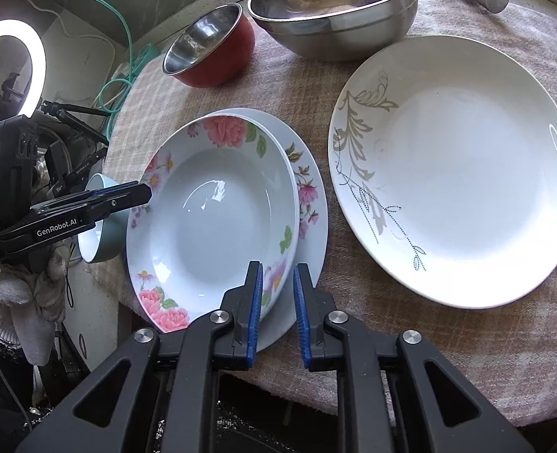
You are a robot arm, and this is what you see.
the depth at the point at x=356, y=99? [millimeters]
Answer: 143 mm.
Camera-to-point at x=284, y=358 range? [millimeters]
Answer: 165 mm.
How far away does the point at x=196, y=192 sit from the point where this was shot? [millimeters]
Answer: 210 mm.
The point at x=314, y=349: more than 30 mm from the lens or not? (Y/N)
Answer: Y.
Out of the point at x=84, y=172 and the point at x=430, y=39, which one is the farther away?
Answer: The point at x=84, y=172.
